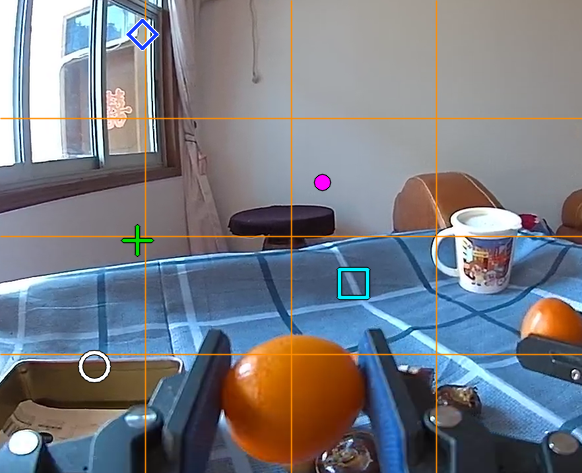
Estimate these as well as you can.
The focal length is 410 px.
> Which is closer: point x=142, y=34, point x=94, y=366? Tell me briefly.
Point x=94, y=366 is nearer.
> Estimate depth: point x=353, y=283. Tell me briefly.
It's about 51 cm away.
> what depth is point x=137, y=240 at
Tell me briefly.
I'd estimate 197 cm.
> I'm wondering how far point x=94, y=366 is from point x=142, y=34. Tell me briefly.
approx 240 cm
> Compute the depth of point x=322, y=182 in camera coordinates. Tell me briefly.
About 260 cm.
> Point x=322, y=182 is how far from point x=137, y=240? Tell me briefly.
Close to 123 cm.
